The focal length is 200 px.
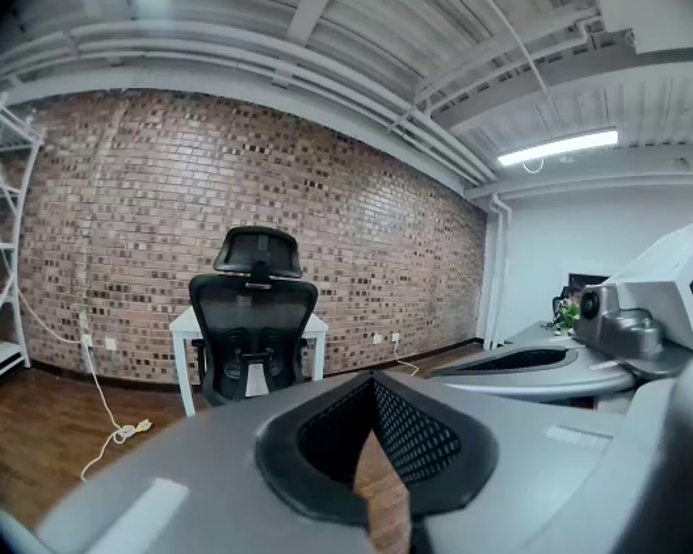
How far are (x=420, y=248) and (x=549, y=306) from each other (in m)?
2.156

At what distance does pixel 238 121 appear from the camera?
1.286 metres

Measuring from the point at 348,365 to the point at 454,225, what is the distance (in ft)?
7.745

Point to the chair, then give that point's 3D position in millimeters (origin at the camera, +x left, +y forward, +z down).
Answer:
(255,318), at (392, 814, 174)

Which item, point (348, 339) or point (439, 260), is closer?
point (348, 339)

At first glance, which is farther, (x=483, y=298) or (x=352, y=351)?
(x=483, y=298)

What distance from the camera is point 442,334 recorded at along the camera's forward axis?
259.2 cm

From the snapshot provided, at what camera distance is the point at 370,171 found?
1.864 meters

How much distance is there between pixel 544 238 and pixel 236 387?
3794 mm

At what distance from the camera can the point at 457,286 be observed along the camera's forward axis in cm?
266.4

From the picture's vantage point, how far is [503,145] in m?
1.893

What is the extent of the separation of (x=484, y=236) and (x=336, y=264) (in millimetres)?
2904

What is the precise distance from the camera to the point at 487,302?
9.582ft

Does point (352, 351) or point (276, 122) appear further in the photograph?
point (352, 351)

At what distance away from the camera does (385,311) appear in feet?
6.778

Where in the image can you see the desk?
(183, 327)

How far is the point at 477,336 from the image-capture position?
3023 mm

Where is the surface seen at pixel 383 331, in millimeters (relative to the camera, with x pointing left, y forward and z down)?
(-400, 2076, 596)

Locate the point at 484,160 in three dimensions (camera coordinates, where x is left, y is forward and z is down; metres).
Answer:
(-2.019, 2.288, -1.776)
